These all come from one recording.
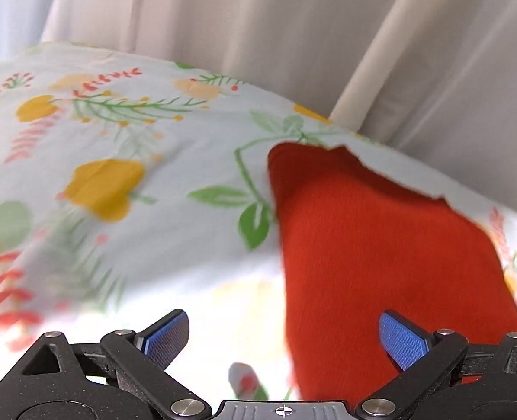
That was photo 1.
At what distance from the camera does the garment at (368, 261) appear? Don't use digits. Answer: One hundred ninety-one millimetres
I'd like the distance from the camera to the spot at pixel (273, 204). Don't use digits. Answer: Two hundred ninety-seven millimetres
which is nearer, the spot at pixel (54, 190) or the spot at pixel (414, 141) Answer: The spot at pixel (54, 190)
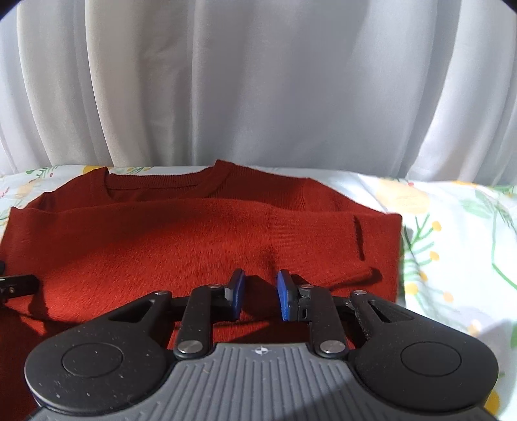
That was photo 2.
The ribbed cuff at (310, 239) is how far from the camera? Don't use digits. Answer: One hundred eighty millimetres
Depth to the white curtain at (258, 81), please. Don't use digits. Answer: Two hundred sixty-four millimetres
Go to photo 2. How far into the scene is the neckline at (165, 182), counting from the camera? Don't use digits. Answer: Two hundred fifty-two millimetres
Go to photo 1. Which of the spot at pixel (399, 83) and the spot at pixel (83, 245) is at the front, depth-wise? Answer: The spot at pixel (83, 245)
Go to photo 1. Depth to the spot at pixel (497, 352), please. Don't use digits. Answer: Sixty-nine millimetres
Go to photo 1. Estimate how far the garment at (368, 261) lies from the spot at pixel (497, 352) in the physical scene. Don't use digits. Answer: One hundred twenty-three millimetres
